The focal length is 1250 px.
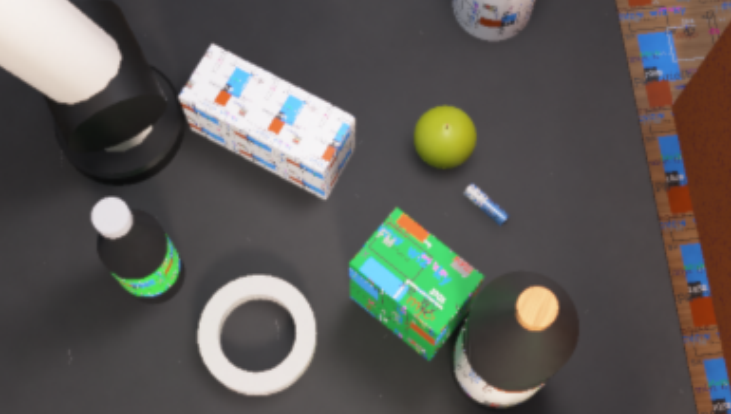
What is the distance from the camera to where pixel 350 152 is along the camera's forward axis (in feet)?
4.165

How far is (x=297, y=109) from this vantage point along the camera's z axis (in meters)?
1.191

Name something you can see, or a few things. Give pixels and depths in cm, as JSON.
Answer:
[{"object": "bottle", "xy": [137, 251], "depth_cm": 108.6}, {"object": "box", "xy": [412, 283], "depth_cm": 109.0}]

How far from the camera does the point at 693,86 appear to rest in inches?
73.59

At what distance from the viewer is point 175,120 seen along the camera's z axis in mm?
1256

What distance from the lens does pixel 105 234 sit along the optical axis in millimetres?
1032

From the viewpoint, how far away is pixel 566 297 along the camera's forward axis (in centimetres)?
100.1

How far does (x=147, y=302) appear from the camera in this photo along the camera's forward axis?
1.238 meters

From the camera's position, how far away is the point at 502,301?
0.972 meters
